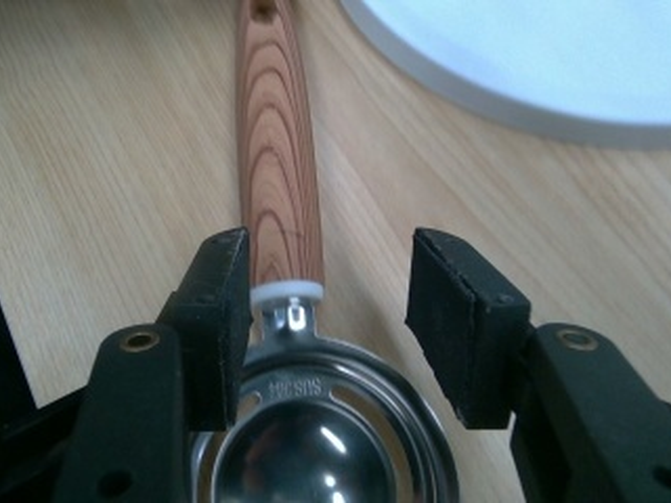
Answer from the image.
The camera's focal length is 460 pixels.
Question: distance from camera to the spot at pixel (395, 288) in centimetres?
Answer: Estimated at 13.6 cm.

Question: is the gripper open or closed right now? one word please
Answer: open

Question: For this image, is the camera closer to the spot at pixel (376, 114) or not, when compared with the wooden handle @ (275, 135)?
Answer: No

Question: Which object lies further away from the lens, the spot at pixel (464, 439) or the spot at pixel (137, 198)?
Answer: The farther one is the spot at pixel (137, 198).

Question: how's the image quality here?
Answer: a bit soft and grainy

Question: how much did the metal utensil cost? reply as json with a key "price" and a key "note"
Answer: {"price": null, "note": "can't tell the price from a photo"}

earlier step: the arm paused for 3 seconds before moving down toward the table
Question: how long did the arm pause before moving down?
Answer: it paused for 3 seconds.

